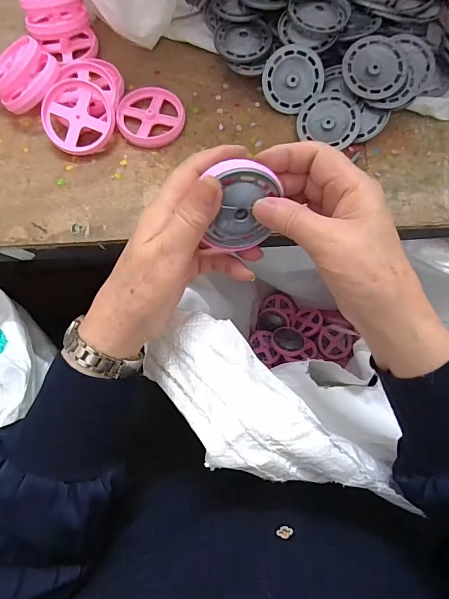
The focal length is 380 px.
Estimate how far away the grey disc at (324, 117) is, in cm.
36.9
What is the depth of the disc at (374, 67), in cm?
35.4
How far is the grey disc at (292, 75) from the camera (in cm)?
37.3
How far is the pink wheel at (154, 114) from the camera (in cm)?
37.5
